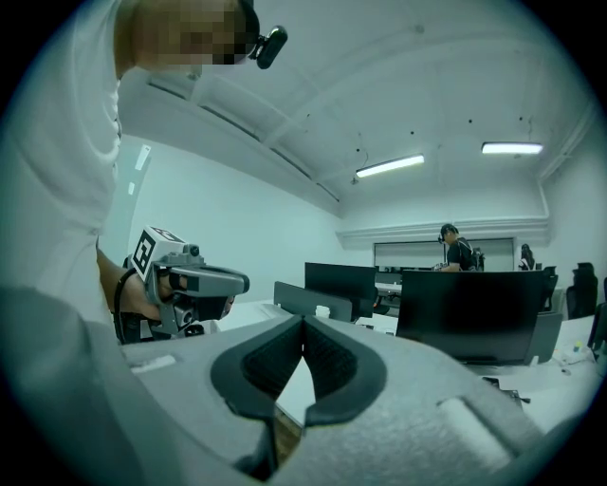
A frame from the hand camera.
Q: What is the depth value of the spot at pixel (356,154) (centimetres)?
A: 267.9 cm
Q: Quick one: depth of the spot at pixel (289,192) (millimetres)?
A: 2857 mm
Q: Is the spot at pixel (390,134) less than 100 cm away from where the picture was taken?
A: No
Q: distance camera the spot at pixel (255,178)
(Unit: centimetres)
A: 229.9 cm
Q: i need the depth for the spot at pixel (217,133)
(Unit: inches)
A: 71.0 in
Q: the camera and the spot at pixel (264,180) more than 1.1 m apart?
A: Yes
